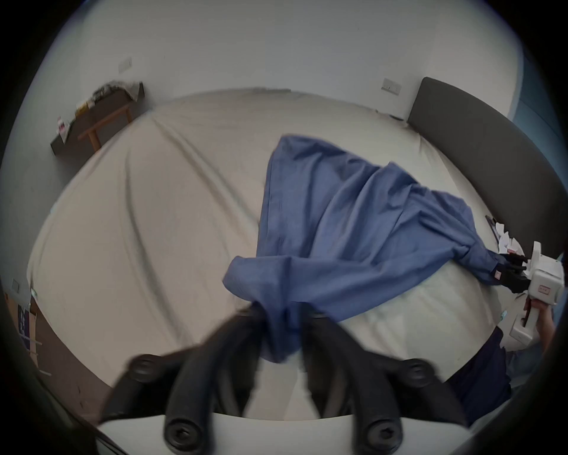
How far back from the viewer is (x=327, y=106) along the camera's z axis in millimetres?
676

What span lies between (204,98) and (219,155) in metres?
0.764

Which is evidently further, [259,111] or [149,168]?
[259,111]

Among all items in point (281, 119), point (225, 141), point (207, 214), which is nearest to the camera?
point (207, 214)

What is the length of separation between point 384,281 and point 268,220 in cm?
16.9

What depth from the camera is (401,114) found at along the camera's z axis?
98.4 cm

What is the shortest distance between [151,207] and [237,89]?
1070 millimetres

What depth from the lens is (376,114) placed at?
0.778m

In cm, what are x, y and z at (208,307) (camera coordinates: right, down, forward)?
(-8.7, 9.1, 16.8)

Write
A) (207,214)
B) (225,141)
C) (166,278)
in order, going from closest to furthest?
(166,278)
(207,214)
(225,141)

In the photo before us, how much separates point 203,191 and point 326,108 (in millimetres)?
706

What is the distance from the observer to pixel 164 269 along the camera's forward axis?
0.183 meters

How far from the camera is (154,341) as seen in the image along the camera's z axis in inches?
5.06

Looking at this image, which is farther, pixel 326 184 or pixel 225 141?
pixel 225 141

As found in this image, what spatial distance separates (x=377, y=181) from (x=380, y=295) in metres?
0.192

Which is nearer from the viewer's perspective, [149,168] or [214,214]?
[214,214]

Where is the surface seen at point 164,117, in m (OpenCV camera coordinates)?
(-0.548, -0.510, 0.531)

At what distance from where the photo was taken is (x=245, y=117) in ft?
1.568

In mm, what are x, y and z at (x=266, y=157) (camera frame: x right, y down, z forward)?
(-36, -150, 333)

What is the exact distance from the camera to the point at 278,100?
0.656 metres

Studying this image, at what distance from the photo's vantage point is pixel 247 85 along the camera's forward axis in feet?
3.000

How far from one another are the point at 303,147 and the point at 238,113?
34.9cm

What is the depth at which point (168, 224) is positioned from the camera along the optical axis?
22.1 cm
